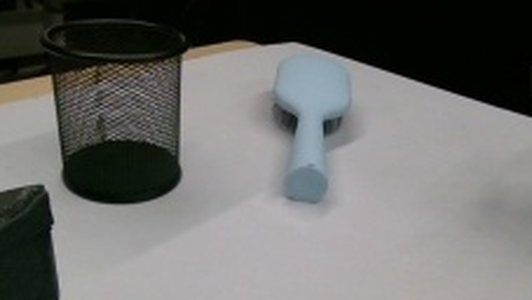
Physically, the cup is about 126 millimeters in length.
